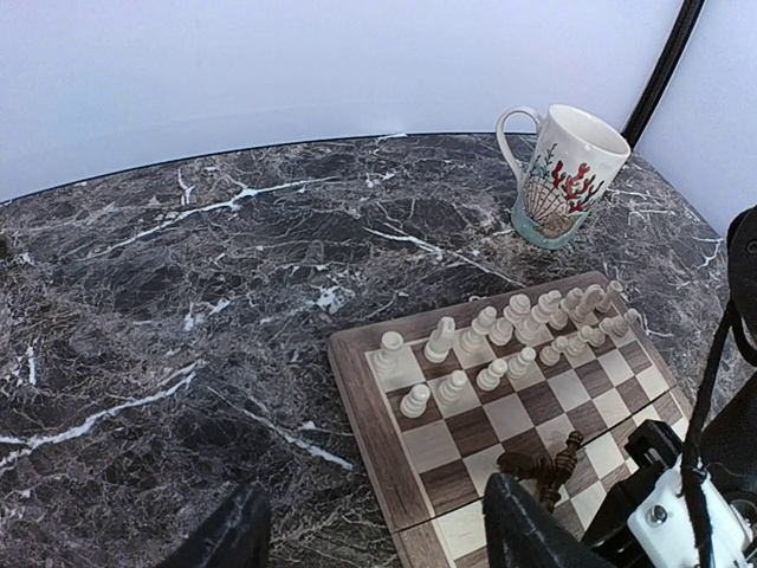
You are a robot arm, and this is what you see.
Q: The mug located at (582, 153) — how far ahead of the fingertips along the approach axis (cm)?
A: 28.1
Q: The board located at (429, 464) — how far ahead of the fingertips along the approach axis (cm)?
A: 10.7
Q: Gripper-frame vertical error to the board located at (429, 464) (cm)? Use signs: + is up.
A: -10.9
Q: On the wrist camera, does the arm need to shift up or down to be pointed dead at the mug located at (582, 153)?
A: up
